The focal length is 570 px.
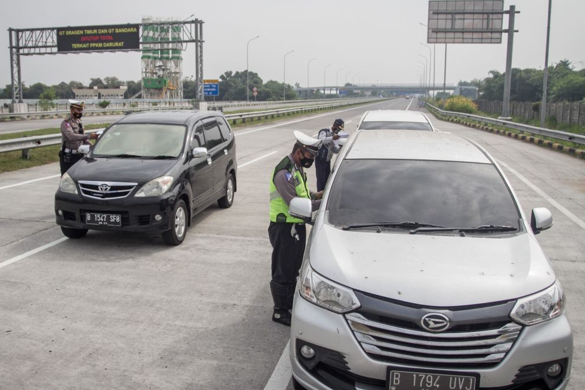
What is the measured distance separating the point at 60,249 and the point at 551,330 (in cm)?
583

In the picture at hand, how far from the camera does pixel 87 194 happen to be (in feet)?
23.2

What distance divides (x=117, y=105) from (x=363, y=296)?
6472 cm

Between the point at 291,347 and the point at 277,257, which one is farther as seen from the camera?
the point at 277,257

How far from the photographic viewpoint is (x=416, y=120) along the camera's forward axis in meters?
13.2

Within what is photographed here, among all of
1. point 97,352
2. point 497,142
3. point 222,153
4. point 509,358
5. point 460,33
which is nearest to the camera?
point 509,358

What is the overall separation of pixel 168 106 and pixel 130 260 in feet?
173

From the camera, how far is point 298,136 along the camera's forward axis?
495 centimetres

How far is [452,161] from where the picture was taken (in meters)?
4.91

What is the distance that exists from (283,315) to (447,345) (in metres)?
2.07

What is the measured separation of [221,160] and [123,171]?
7.64 ft

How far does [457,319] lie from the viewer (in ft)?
10.4

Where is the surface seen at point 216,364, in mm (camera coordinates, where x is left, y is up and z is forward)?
(567, -1255, 4214)

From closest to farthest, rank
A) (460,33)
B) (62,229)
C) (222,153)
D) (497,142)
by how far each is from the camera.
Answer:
(62,229) → (222,153) → (497,142) → (460,33)

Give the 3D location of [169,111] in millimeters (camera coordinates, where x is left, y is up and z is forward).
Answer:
(2109, 1443, 9675)

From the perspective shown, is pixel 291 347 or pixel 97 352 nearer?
pixel 291 347

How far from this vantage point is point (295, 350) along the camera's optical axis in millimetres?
3428

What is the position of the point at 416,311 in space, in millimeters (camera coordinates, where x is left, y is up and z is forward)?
(-685, -645, 3186)

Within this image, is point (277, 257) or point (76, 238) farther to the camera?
point (76, 238)

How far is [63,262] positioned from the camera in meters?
6.58

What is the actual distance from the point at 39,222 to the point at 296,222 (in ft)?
17.5

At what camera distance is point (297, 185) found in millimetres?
4931

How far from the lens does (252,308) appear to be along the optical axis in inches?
211
